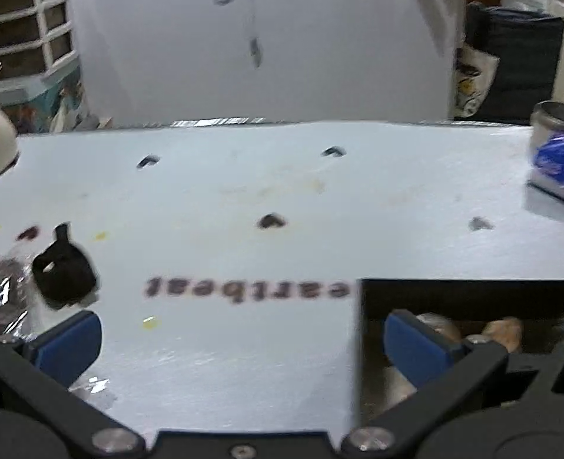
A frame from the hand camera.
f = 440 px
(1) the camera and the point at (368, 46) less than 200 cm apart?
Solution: yes
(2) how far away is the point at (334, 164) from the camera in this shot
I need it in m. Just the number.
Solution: 0.557
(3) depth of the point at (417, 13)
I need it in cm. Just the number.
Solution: 106.8
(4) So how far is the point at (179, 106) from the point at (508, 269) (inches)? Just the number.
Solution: 43.4
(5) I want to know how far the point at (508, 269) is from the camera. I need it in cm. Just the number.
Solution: 39.6
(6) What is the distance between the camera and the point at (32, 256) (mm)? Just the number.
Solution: 429
